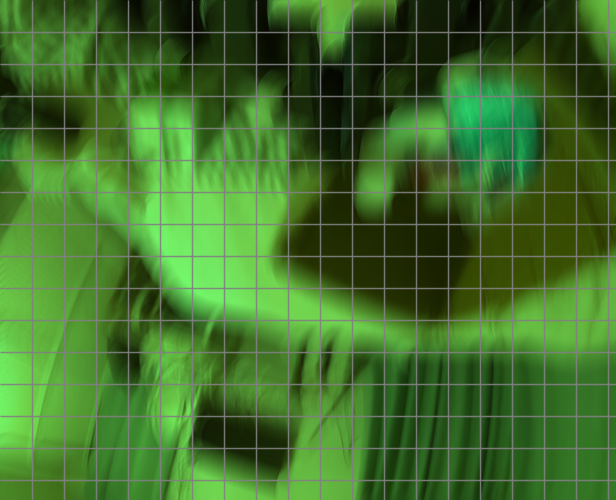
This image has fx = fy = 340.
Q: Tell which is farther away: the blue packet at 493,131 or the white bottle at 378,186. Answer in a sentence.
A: The white bottle sits farther back.
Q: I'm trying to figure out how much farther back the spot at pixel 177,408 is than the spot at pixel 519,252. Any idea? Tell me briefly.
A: Just about 196.7 cm.
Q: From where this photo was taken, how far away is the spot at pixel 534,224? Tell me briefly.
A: Close to 29.1 cm.
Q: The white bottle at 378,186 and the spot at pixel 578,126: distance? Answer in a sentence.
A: I get 16.6 cm.
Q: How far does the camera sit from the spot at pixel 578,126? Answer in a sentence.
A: I'd say 13.4 cm.
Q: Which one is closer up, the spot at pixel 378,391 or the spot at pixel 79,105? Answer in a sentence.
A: It's the spot at pixel 79,105.
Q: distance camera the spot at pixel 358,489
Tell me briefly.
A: Around 182.2 cm.
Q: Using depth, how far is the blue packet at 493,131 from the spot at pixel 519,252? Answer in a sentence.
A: I'd say 15.1 cm.
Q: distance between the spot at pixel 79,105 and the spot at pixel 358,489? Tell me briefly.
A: Close to 243.3 cm.
